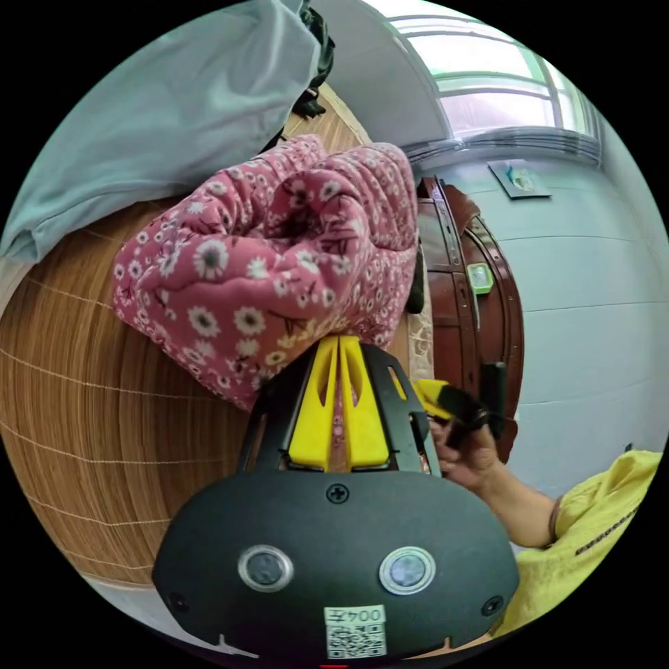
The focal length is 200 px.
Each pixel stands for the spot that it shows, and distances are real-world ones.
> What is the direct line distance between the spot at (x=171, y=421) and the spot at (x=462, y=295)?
I'd say 124.8 centimetres.
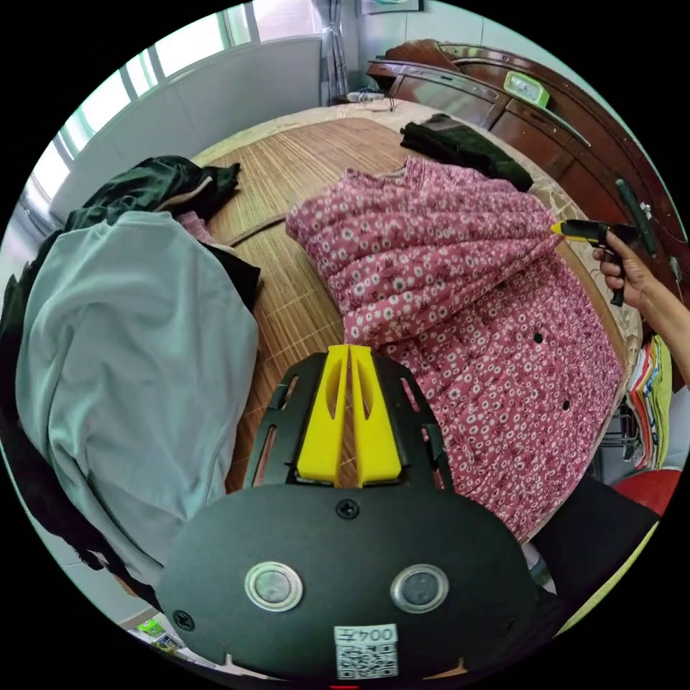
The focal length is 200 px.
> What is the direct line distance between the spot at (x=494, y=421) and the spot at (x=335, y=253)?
I'd say 29.6 centimetres.
